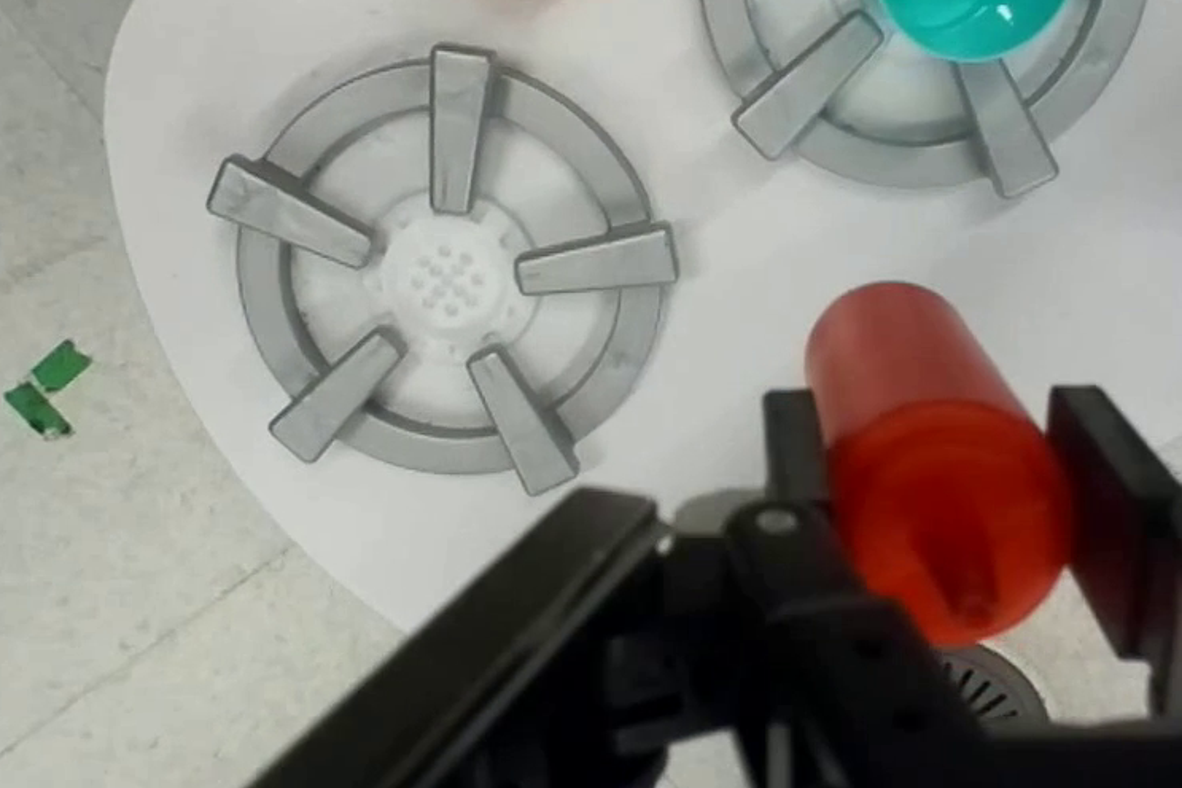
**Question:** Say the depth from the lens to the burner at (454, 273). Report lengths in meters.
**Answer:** About 0.359 m.

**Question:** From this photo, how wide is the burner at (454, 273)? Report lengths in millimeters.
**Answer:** About 134 mm.

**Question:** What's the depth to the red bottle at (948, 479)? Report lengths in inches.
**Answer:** About 6.0 in.

